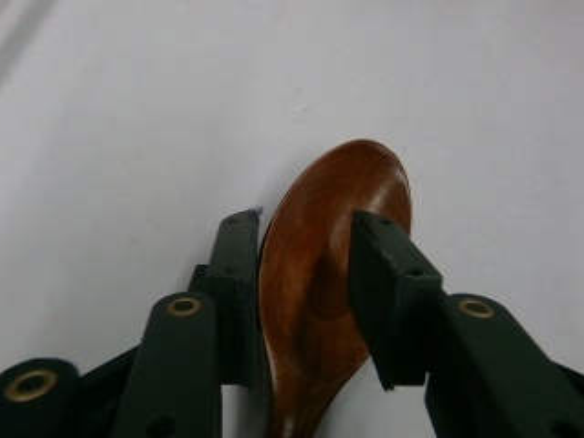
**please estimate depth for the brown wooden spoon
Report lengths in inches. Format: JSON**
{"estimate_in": 3.7}

